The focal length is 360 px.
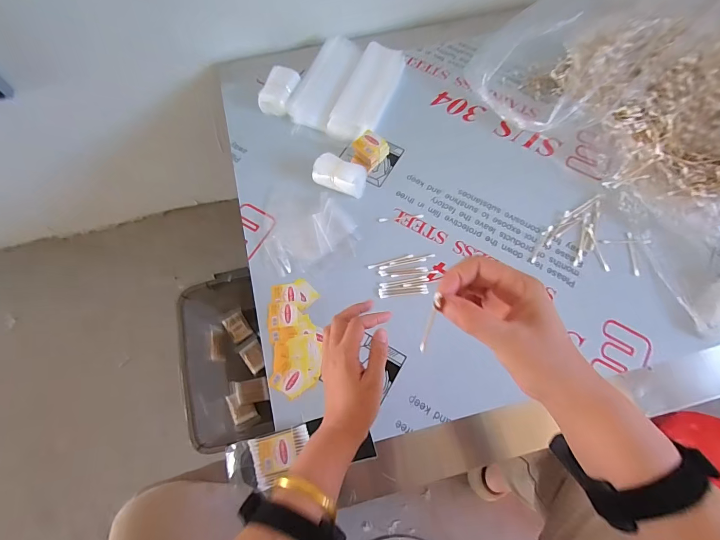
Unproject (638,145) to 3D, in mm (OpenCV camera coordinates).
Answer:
(452, -203, 580)

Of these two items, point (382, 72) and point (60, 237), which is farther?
point (60, 237)

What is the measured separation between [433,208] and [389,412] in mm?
320

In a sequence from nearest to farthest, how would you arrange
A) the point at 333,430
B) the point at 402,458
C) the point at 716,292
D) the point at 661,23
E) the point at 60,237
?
the point at 333,430 < the point at 716,292 < the point at 661,23 < the point at 402,458 < the point at 60,237

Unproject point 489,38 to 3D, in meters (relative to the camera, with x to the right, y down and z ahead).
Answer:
(0.240, -0.431, 0.663)

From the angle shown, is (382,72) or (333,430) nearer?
(333,430)

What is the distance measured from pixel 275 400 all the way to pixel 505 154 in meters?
0.55

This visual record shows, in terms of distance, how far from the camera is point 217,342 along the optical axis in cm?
90.9

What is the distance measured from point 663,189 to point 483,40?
0.41 m

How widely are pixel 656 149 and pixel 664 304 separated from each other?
24.4cm

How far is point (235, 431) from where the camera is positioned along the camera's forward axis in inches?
34.88

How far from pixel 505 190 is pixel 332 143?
0.30 meters

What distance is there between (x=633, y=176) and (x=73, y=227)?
4.143ft

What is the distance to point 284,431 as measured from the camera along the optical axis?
0.47 m

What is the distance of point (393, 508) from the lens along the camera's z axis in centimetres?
83.5

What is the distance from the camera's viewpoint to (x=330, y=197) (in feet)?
1.92

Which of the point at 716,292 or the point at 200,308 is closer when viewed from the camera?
the point at 716,292

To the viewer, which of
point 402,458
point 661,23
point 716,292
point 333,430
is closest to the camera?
point 333,430

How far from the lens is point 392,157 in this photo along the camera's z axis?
2.030ft

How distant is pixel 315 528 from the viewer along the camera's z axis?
30.6cm

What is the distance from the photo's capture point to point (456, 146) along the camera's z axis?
0.63 metres

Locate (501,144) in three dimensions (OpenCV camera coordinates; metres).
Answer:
(0.250, -0.222, 0.630)

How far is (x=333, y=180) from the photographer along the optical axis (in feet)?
1.87
